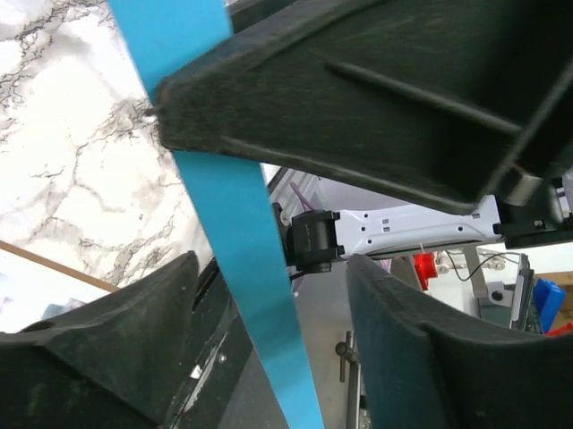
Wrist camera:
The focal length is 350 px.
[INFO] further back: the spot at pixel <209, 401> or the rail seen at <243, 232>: The spot at pixel <209, 401>
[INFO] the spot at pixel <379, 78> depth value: 7.3 centimetres
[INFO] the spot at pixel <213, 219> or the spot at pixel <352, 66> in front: The spot at pixel <352, 66>
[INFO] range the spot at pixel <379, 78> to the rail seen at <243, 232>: 5.3 centimetres
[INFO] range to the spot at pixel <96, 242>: 34.0 centimetres
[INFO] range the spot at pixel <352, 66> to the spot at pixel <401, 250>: 40.9 centimetres
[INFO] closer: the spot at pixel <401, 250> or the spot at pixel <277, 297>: The spot at pixel <277, 297>
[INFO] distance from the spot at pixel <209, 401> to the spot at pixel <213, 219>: 40.5 centimetres
